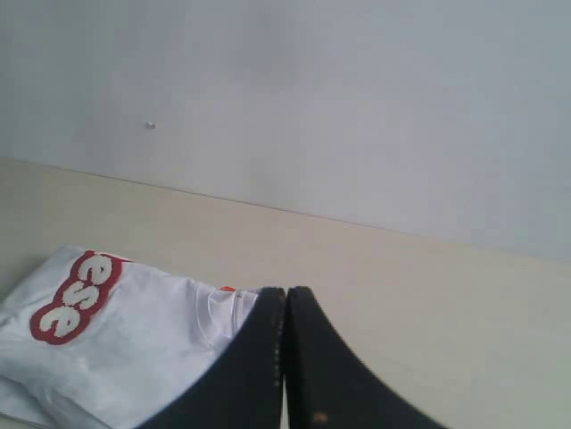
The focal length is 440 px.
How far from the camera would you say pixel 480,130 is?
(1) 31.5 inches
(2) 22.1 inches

2

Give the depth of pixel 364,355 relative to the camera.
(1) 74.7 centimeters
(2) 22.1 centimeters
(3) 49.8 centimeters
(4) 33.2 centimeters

3

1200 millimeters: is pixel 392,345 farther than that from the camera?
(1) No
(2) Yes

1

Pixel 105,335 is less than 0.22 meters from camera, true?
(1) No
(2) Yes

1

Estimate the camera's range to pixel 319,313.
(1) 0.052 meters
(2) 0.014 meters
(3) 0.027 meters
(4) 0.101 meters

4

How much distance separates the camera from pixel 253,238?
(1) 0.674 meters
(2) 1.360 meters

1

